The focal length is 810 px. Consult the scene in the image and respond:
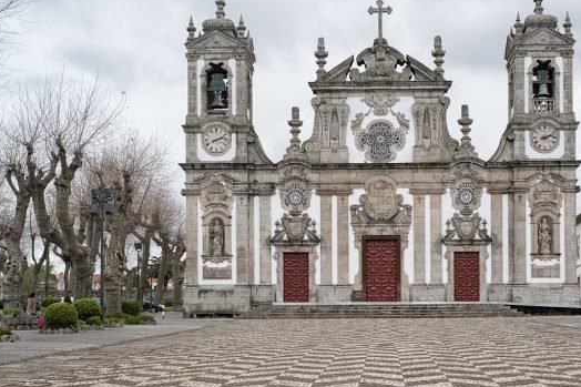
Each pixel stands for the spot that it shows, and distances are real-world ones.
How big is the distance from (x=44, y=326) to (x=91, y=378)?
11624 mm

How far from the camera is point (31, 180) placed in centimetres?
2236

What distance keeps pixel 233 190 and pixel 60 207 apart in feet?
39.7

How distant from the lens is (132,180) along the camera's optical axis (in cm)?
3112

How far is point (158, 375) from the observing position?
9.61m

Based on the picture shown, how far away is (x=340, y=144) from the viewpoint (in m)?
35.1

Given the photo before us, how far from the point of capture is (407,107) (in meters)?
35.1

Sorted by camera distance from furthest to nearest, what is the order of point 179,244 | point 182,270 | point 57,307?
point 182,270 → point 179,244 → point 57,307

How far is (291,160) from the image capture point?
34756 millimetres

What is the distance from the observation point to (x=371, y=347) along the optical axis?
534 inches

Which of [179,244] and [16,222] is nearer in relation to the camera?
[16,222]

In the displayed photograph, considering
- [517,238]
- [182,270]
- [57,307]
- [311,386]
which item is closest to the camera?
[311,386]

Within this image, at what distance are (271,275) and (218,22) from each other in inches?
447

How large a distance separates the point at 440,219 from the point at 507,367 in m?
24.5

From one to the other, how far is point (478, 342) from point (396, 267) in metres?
19.0

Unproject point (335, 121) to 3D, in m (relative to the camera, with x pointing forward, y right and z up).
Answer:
(35.27, 1.98, 3.11)

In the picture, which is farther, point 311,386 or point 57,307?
point 57,307

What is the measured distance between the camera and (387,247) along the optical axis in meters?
34.2

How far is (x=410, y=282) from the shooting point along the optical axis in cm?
3358

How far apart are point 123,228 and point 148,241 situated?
10809 mm

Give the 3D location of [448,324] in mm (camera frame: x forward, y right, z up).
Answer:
(23895, 4770, -3948)

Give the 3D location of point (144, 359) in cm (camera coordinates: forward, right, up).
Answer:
(1214, -215, -248)

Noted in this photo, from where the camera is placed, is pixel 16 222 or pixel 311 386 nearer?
pixel 311 386
